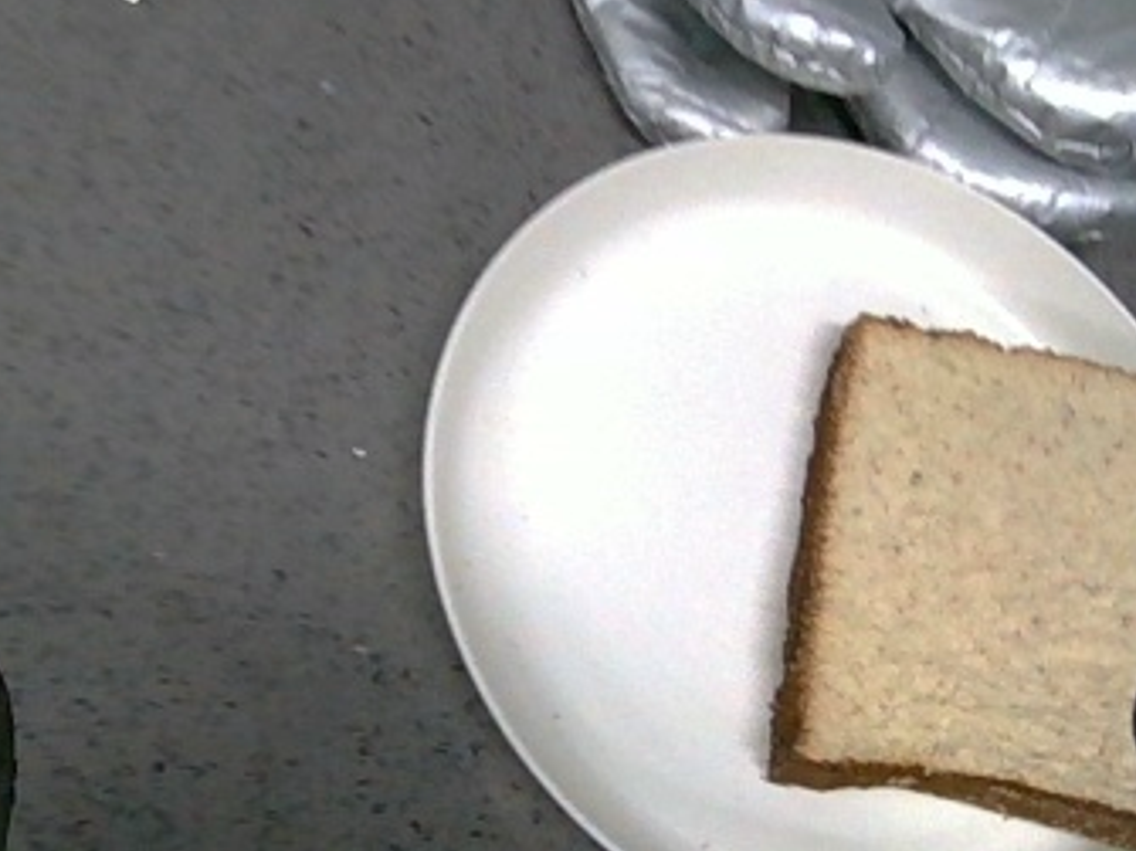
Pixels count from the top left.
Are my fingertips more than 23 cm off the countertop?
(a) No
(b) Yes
(a) No
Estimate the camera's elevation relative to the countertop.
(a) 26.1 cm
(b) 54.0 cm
(a) 26.1 cm
